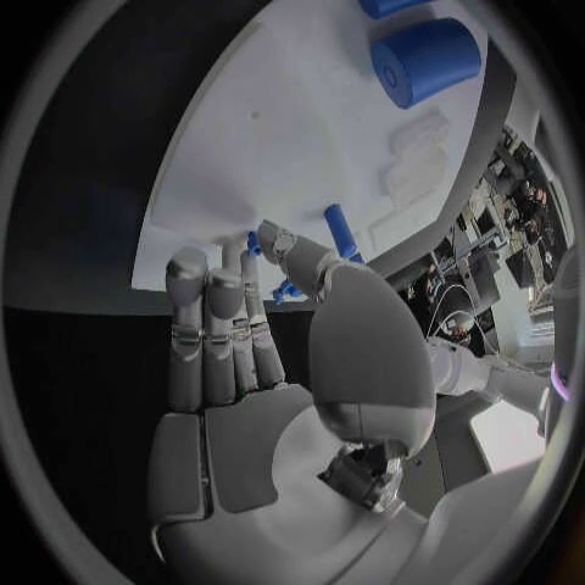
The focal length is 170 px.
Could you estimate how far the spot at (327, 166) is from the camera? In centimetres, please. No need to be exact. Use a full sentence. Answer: The spot at (327, 166) has a depth from the camera of 11 cm.
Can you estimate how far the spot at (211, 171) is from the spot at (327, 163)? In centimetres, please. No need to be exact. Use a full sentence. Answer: The spot at (327, 163) and the spot at (211, 171) sit about 8 cm from each other.
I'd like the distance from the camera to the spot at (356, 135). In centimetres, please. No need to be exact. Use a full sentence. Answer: The spot at (356, 135) has a depth from the camera of 9 cm.
